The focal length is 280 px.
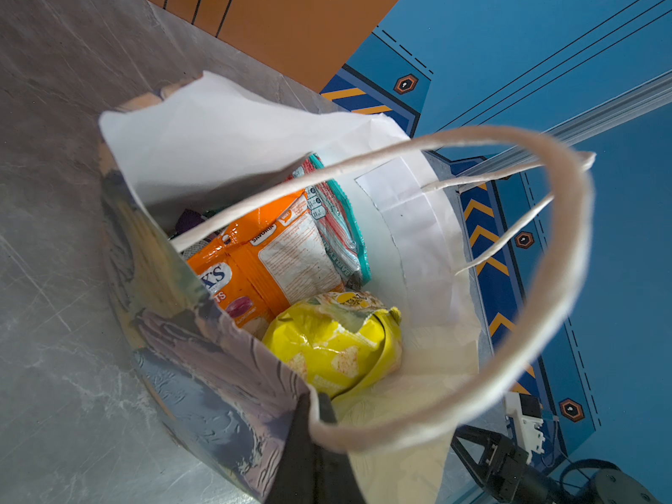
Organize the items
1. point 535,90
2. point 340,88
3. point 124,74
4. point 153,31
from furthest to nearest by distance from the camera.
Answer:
point 535,90 > point 340,88 > point 153,31 > point 124,74

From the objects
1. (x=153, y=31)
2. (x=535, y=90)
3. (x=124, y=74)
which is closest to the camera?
(x=124, y=74)

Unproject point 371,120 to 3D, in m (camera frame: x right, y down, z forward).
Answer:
(0.021, -0.077, 0.178)

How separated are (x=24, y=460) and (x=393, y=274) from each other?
32.8 cm

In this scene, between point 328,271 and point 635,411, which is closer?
point 328,271

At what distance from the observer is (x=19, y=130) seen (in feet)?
0.823

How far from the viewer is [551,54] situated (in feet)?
1.854

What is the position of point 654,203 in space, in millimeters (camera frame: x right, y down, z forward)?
(694, -101, 673)

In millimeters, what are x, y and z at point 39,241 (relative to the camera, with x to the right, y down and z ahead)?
(-273, -9, 243)

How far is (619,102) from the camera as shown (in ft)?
2.328

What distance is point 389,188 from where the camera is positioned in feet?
0.729

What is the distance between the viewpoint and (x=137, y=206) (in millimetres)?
76

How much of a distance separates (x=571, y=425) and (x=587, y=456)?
0.187 ft

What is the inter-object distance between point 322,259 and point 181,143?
0.133 metres

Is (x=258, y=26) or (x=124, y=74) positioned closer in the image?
(x=124, y=74)

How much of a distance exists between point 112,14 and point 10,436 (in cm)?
43.4

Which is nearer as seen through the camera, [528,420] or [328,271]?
[328,271]

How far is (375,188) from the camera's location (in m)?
0.229

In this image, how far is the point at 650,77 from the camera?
2.194 feet

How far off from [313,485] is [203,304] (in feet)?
0.173

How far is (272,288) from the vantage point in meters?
0.205

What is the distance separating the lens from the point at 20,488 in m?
0.206

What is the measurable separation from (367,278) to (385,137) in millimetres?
110
